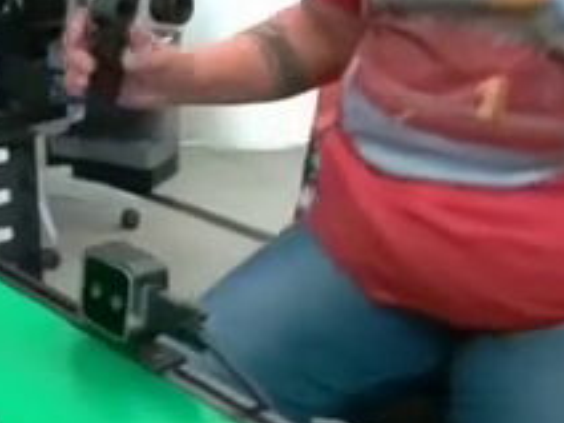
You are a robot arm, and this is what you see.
depth of the surface at [1, 155]
In centimetres, please.

86.7

What's the camera's distance to the surface at [121, 312] in centimetres?

45.6

Looking at this photo, what's the depth of the surface at [3, 65] in centimetres?

87.4

Tell me if the surface at [147, 158] is nearer to the camera than 520 cm.

Yes.

Determine the additional camera distance of the surface at [83, 152] over the surface at [14, 254]. In centimetres, please.

224.1

distance from the surface at [3, 65] to the surface at [1, 155] in centimetres?

9.4

